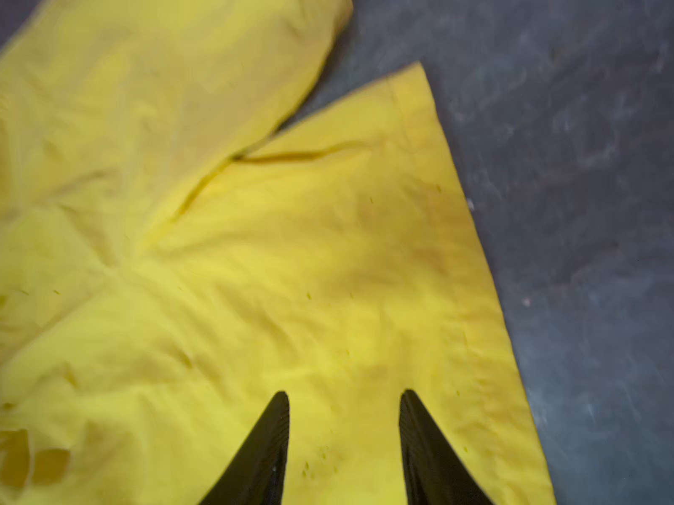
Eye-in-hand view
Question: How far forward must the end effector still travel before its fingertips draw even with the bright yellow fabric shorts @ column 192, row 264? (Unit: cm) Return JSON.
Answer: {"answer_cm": 13.8}

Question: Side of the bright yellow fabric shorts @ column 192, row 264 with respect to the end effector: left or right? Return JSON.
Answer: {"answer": "left"}

